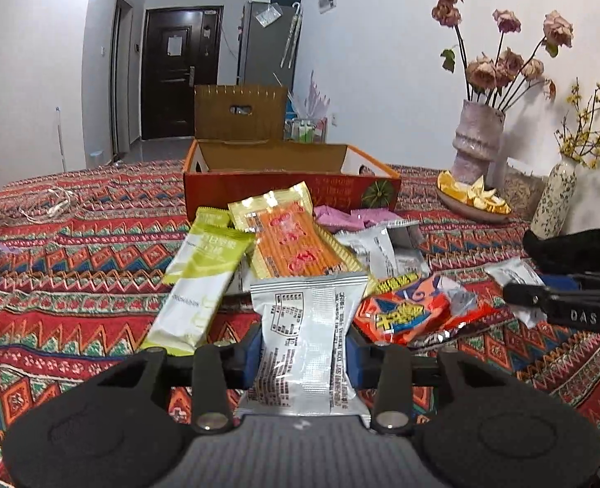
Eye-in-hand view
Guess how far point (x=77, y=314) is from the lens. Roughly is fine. around 0.23 m
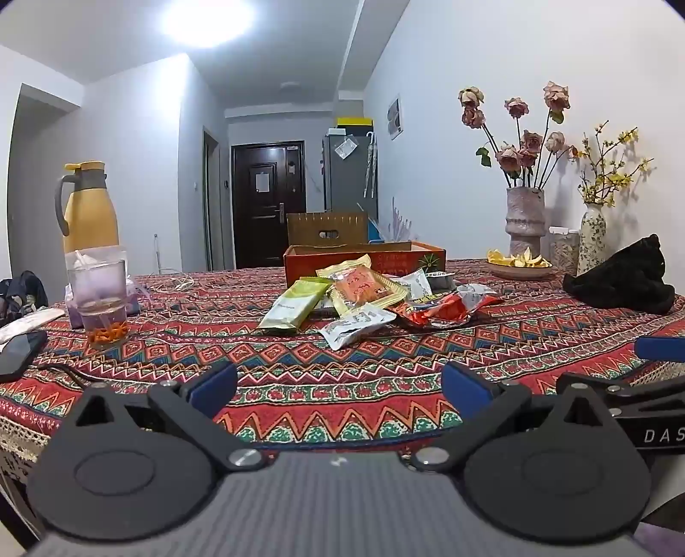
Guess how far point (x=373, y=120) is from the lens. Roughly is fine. around 3.10 m
